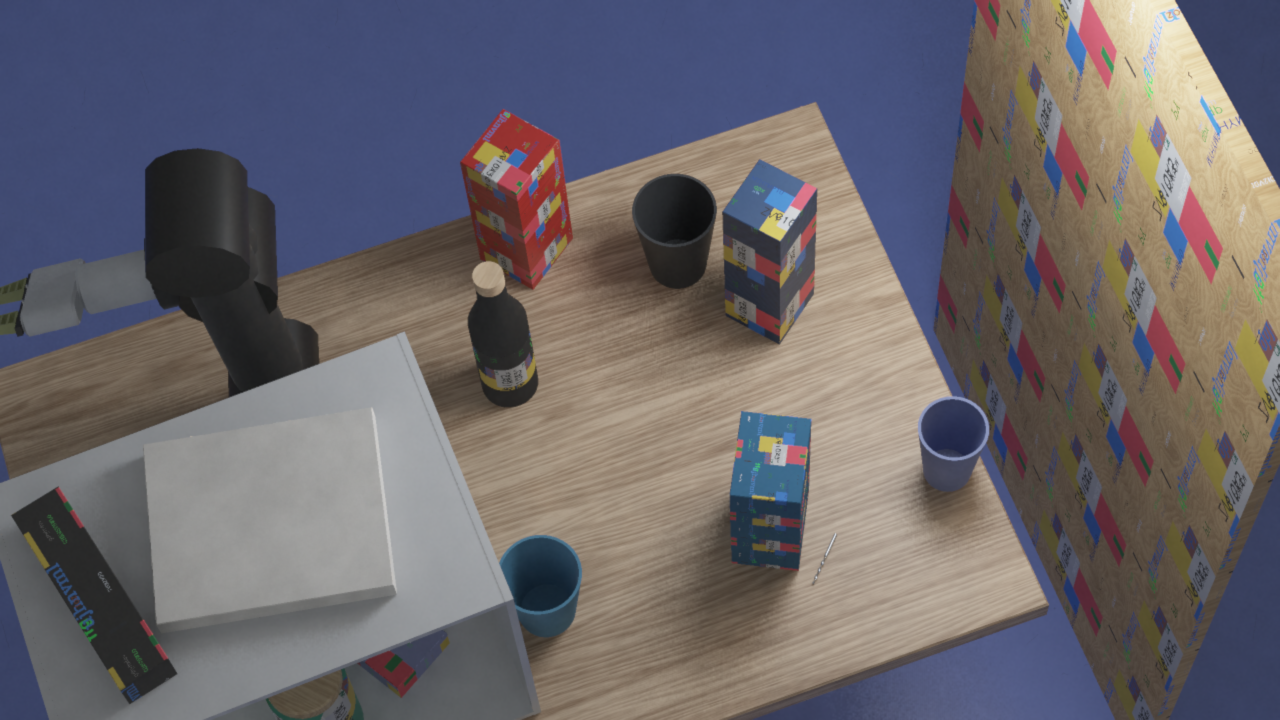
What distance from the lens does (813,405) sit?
8.495 ft

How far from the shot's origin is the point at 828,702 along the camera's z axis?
316.2 cm

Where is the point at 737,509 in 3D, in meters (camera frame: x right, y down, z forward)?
(0.093, 0.143, 2.390)

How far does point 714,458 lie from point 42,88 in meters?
1.518

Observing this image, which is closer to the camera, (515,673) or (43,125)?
(515,673)

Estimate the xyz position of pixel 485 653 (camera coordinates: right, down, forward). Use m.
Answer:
(-0.153, 0.291, 2.474)

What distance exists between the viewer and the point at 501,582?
2.192m

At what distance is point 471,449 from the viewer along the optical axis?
2.584m

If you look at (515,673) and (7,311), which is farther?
(7,311)

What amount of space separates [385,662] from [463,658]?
3.15 inches

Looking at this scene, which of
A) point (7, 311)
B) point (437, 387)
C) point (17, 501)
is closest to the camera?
point (17, 501)

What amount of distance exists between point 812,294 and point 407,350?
0.527 metres

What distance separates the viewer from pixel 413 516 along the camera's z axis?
7.299 ft

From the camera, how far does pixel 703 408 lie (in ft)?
8.509

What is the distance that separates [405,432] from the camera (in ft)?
7.425

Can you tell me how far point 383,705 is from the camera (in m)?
2.454

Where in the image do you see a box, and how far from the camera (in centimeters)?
(94,595), 216.2 centimeters

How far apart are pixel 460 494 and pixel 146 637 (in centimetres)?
30.2
